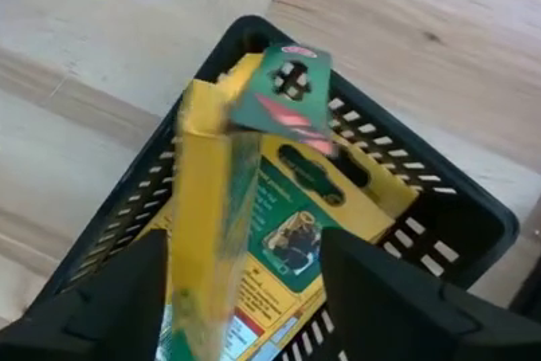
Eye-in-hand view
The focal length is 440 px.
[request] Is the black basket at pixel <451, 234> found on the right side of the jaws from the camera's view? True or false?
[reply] true
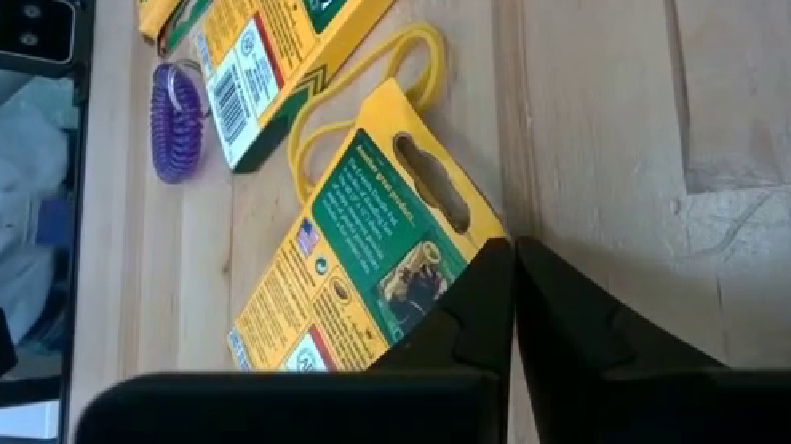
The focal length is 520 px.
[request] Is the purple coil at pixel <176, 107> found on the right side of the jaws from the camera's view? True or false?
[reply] false
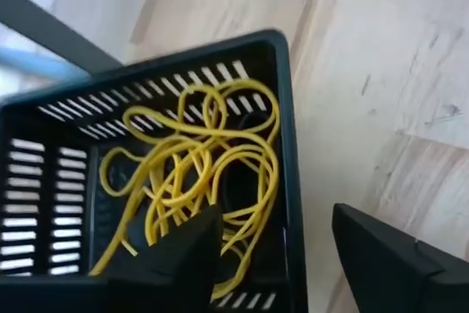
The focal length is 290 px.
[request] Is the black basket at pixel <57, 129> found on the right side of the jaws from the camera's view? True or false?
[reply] false
